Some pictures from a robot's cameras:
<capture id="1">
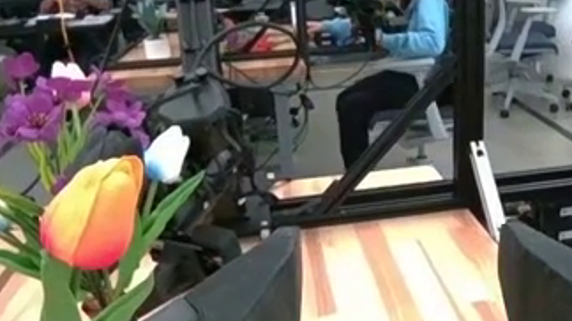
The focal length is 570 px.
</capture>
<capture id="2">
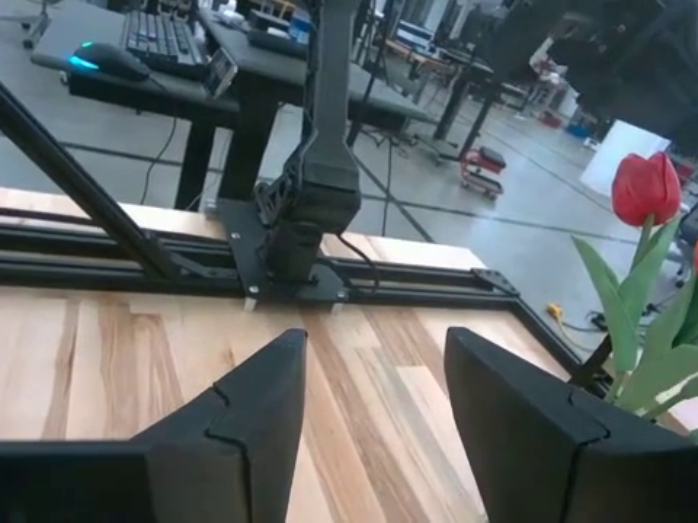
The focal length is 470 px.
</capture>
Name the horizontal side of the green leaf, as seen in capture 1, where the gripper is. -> Right.
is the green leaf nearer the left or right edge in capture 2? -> Right.
